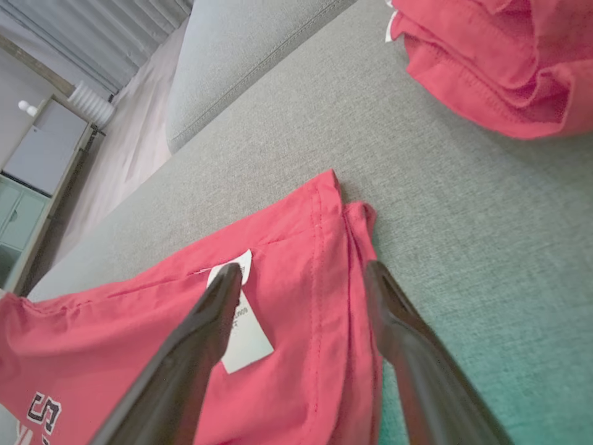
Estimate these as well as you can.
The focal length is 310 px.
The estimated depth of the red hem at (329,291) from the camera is 133 mm.
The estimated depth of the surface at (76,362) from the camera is 196 mm.
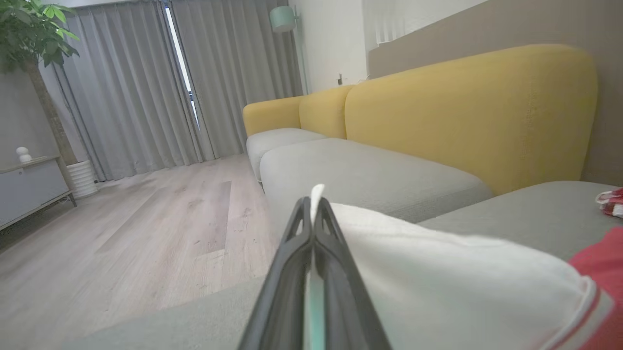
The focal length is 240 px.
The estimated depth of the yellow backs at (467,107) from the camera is 705 mm.
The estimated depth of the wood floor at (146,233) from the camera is 1391 mm.
